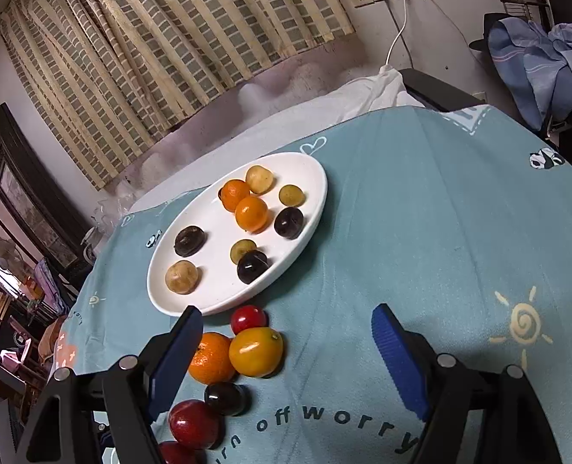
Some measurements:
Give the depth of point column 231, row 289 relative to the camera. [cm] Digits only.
25.9
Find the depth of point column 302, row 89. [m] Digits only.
0.960
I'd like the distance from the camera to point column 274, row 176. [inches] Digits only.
14.3
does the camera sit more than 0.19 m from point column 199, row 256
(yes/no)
yes
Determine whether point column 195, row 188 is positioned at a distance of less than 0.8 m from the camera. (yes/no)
yes
